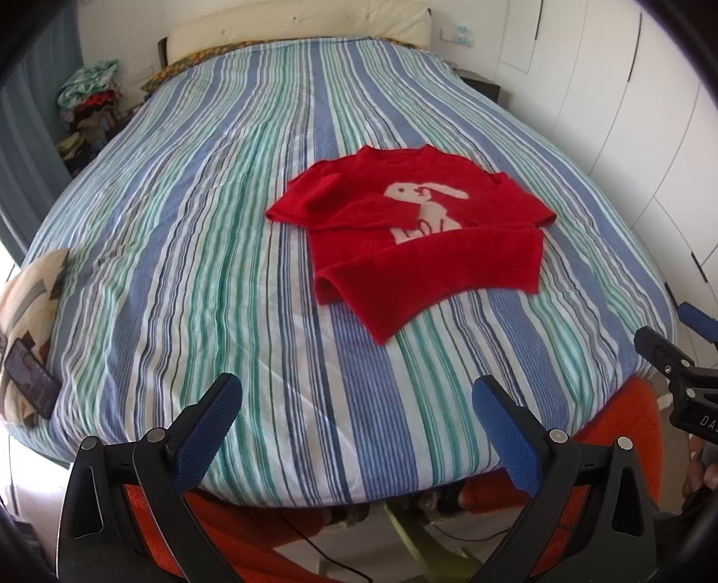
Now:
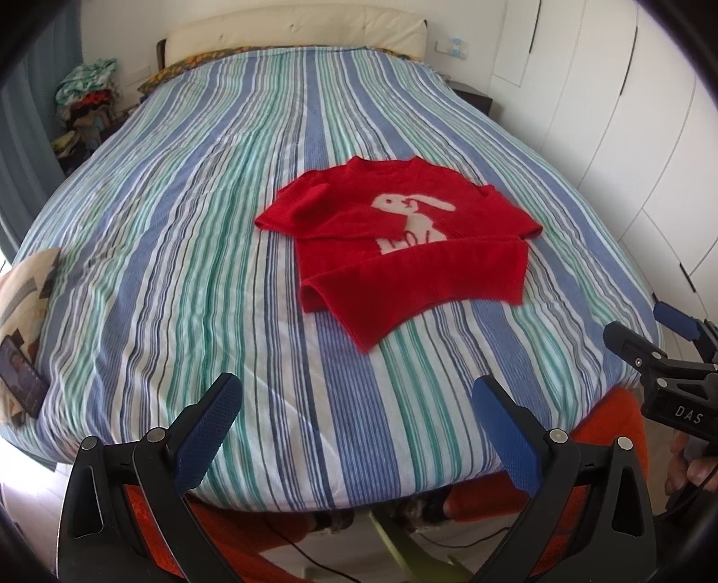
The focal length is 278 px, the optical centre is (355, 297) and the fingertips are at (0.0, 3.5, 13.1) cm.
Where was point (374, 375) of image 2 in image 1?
[391, 367]
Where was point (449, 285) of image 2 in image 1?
[465, 274]
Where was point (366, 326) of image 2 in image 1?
[382, 317]
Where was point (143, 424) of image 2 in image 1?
[156, 423]
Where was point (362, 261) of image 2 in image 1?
[376, 251]
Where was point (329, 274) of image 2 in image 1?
[344, 265]
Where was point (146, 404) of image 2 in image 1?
[159, 402]
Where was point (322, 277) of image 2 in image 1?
[337, 268]
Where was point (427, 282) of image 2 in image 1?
[443, 271]
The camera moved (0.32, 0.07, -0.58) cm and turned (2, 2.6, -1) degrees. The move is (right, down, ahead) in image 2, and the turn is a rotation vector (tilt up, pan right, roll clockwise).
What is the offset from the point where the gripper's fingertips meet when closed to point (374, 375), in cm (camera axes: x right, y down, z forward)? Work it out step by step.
In image 1: (391, 367)
Lens distortion: small
Corrected for the turn = (391, 367) rotated by (-2, -2.6, 1) degrees = (377, 378)
Shift in x = 377 - 374 = 3 px, too small to triangulate
Depth by eye: about 28.5 cm
Right of the camera: about 2.0 cm
Down from the camera: about 8.2 cm
From the fingertips = (right, down, depth) - fingertips = (2.0, 8.2, 28.5) - (0.0, 3.5, 13.1) = (2.0, 4.7, 15.4) cm
Between the fingers? no
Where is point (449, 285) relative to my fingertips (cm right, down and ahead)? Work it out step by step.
In image 1: (465, 274)
Lens distortion: small
Corrected for the turn = (465, 274) rotated by (-2, -2.6, 1) degrees = (451, 286)
Shift in x = 451 - 449 = 2 px, too small to triangulate
Depth by eye: about 35.5 cm
Right of the camera: about 12.4 cm
Down from the camera: about -1.6 cm
From the fingertips = (right, down, depth) - fingertips = (12.4, -1.6, 35.5) - (0.0, 3.5, 13.1) = (12.4, -5.1, 22.4) cm
Between the fingers? no
